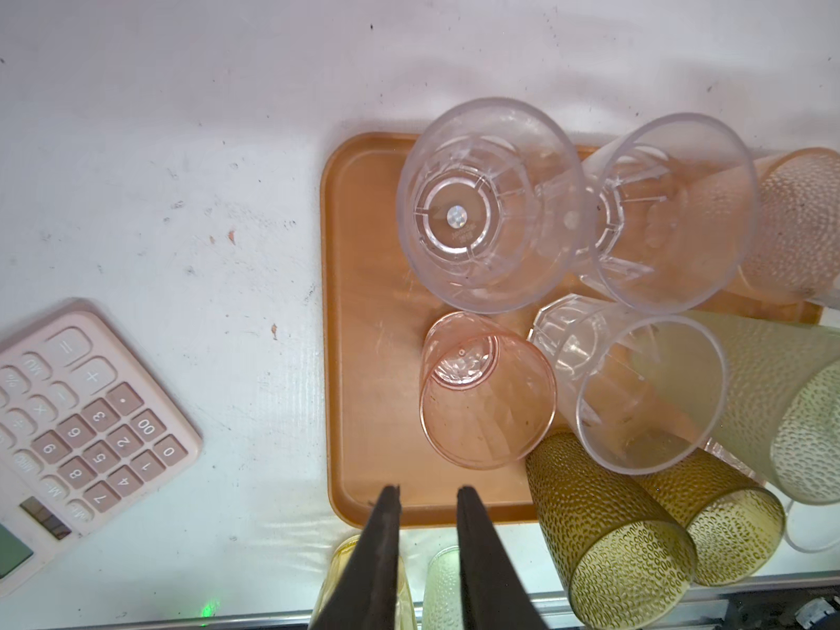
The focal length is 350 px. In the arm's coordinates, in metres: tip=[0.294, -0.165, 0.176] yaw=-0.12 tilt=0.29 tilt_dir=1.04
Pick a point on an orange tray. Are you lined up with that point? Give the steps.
Orange tray: at (380, 311)
Spot straight below the gripper: (396, 338)
Offset right in the picture ≈ -0.010 m
Offset up in the picture ≈ 0.019 m
Picture right, in the arm's axes = (cos(yaw), sin(yaw)) = (cos(-0.12), sin(-0.12)) = (0.993, -0.120)
Picture up, in the arm's axes = (-sin(yaw), cos(yaw)) = (0.120, 0.993)
Move = offset right × picture right + offset up × picture up = -0.010 × (0.993, -0.120) + 0.019 × (0.120, 0.993) = (-0.008, 0.020) m
Target = tip + move = (0.294, -0.165) + (-0.008, 0.020) = (0.286, -0.145) m
Distance to move = √((-0.008)² + 0.020²) = 0.022 m
Lined up (within 0.02 m)? 0.022 ≥ 0.02, so no
